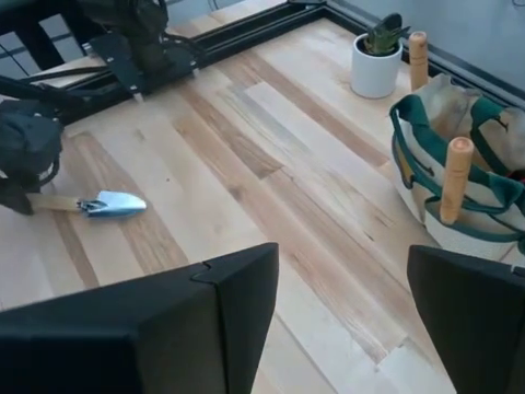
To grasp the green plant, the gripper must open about 4.7 centimetres.
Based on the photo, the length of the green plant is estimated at 6.9 centimetres.
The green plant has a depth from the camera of 54.2 centimetres.
